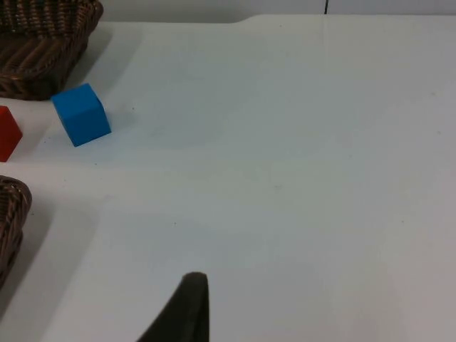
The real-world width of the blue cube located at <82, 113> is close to 5.1cm.
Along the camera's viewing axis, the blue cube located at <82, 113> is 52.1cm out.
